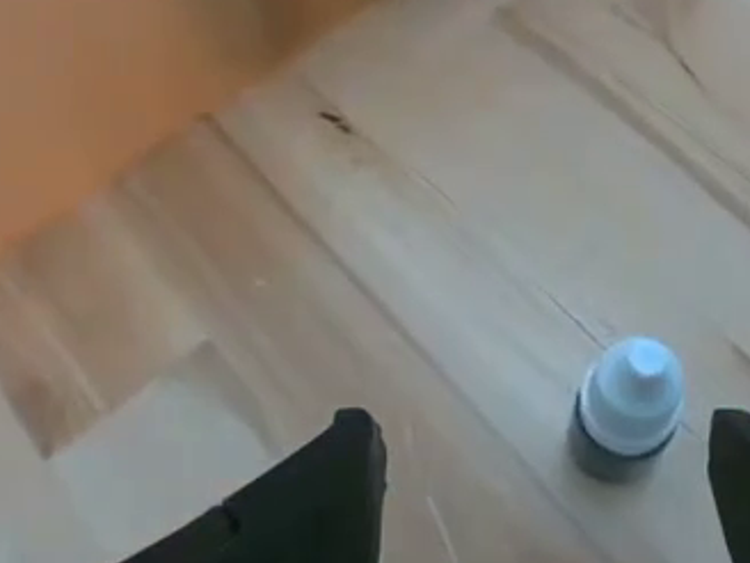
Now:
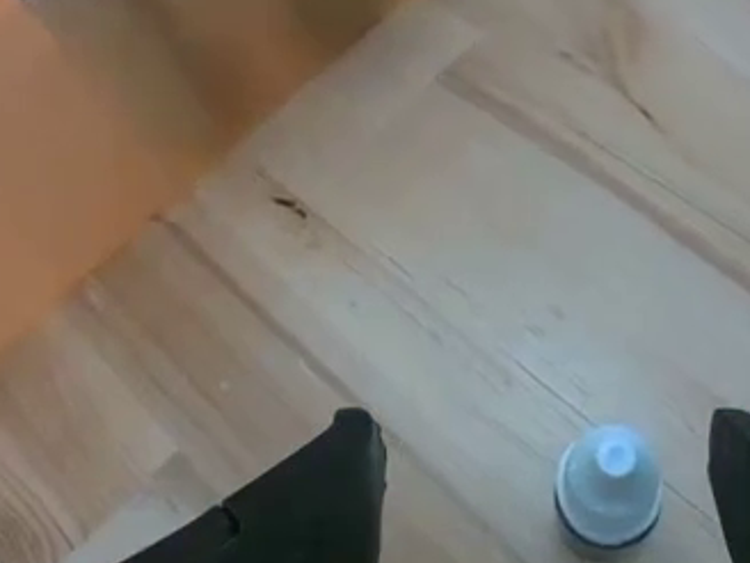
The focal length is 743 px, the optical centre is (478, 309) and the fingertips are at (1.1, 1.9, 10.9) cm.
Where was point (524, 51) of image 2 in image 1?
[577, 0]
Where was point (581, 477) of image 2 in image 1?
[611, 376]
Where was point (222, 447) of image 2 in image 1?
[252, 340]
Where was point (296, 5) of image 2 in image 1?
out of view
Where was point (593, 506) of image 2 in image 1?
[617, 408]
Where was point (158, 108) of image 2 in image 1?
[221, 8]
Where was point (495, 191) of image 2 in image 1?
[537, 128]
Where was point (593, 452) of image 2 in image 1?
[624, 354]
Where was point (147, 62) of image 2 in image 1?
out of view
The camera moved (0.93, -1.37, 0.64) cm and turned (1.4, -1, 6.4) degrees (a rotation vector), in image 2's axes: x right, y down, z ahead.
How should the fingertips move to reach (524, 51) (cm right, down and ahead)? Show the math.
In image 1: (577, 0)
Lens distortion: small
Corrected for the turn = (577, 0) rotated by (-1.4, 1, -6.4) degrees = (555, 11)
Shift in y = 11 - 51 = -40 px
Pixels from centre = 11 - 309 = -298 px
Depth = (focal length · move down - pixels from centre · move ahead) / shift = (743 · (-1.37) - (-298) · 0.64) / (-40) = (-1017.91 - (-190.72)) / (-40) = -827.19 / (-40) = 20.7 cm
Right of the camera = (x - centre x) · depth / focal length = (524 - 478) · 20.7 / 743 = 1.3 cm
Down from the camera = (y - centre y) · depth / focal length = (51 - 309) · 20.7 / 743 = -7.2 cm
Offset = (right, down, depth) - fingertips = (1.3, -7.2, 20.7) - (1.1, 1.9, 10.9) = (0.2, -9.1, 9.8) cm
Between the fingers? no
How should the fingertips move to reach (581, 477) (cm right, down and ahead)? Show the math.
In image 1: (611, 376)
Lens distortion: small
Corrected for the turn = (611, 376) rotated by (-1.4, 1, -6.4) degrees = (632, 378)
Shift in y = 378 - 477 = -99 px
Pixels from centre = 378 - 309 = 69 px
Depth = (focal length · move down - pixels from centre · move ahead) / shift = (743 · (-1.37) - 69 · 0.64) / (-99) = (-1017.91 - 44.16) / (-99) = -1062.07 / (-99) = 10.7 cm
Right of the camera = (x - centre x) · depth / focal length = (581 - 478) · 10.7 / 743 = 1.5 cm
Down from the camera = (y - centre y) · depth / focal length = (477 - 309) · 10.7 / 743 = 2.4 cm
Offset = (right, down, depth) - fingertips = (1.5, 2.4, 10.7) - (1.1, 1.9, 10.9) = (0.4, 0.5, -0.2) cm
Between the fingers? yes
